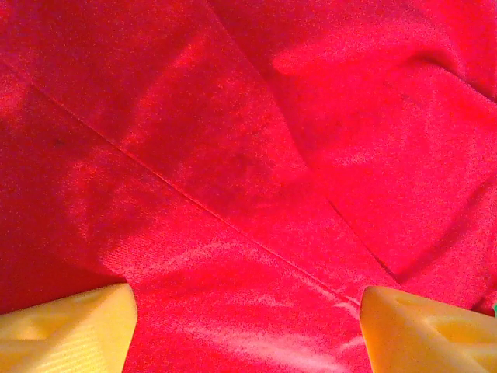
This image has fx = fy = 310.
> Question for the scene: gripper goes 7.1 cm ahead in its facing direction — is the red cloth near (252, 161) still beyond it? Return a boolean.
False
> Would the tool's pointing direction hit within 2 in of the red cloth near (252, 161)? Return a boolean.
True
